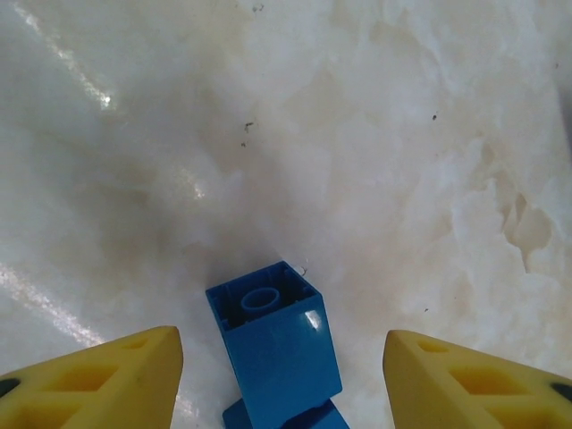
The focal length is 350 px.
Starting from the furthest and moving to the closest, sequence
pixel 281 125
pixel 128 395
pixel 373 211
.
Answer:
pixel 373 211
pixel 281 125
pixel 128 395

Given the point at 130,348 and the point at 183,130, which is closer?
the point at 130,348

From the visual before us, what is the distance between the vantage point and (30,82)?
0.311 feet

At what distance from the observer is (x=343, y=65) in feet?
0.413

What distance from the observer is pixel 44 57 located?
0.311 ft

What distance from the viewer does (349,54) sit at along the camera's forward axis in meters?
0.126

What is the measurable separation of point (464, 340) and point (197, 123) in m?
0.168

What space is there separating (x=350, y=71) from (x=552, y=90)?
4.36 inches

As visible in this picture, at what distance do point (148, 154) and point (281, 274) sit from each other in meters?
0.061

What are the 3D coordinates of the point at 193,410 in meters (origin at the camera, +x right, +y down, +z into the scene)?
(-0.033, 0.074, 0.133)

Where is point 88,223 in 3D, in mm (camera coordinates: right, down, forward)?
(-59, 2, 107)

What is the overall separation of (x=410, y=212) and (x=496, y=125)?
0.190 ft

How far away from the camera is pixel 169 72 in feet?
0.349

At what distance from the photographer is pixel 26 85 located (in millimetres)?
95

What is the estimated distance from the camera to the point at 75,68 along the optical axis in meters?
0.098

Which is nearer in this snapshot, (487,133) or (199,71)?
(199,71)

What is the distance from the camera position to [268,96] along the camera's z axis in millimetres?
119

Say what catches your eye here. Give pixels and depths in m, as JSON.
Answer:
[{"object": "blue brick", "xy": [274, 333], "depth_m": 0.102}]
